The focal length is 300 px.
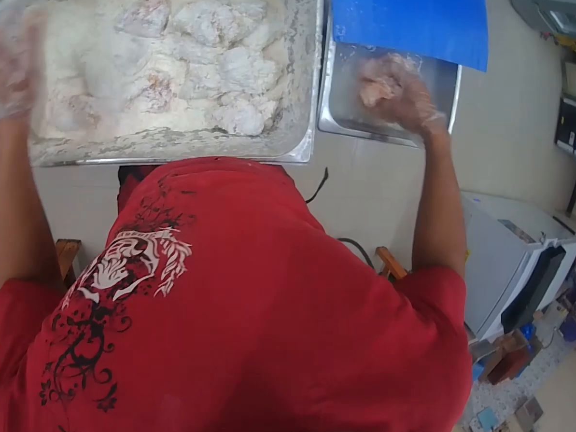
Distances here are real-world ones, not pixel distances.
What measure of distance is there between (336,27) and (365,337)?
0.44m

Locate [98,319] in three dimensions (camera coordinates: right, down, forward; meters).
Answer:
(-0.125, 0.073, 0.164)

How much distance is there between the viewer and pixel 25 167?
0.24 metres

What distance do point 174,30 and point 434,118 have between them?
0.44 metres

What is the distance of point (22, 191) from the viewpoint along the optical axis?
241 millimetres

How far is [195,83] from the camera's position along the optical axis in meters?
0.45

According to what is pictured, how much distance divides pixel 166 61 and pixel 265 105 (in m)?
0.19

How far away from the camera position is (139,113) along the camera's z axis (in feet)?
1.48

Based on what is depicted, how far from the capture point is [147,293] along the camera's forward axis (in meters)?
0.19

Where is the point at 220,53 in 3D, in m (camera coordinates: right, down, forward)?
(-0.098, -0.265, 0.427)

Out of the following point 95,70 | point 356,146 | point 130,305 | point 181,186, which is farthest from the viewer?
point 356,146

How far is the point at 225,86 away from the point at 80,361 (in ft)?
1.47

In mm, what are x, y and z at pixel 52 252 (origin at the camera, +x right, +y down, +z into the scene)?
(-308, 53, 304)

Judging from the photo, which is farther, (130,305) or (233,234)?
(233,234)

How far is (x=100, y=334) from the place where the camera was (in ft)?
0.52

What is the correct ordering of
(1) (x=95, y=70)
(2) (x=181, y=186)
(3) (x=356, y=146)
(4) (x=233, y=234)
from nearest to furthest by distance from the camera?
(4) (x=233, y=234)
(2) (x=181, y=186)
(1) (x=95, y=70)
(3) (x=356, y=146)

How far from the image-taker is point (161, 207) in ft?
0.94

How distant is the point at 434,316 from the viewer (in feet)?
0.87

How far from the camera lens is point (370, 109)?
0.52m

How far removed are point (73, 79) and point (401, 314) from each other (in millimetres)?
598

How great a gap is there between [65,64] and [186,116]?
0.25 metres

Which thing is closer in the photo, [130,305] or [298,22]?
[130,305]
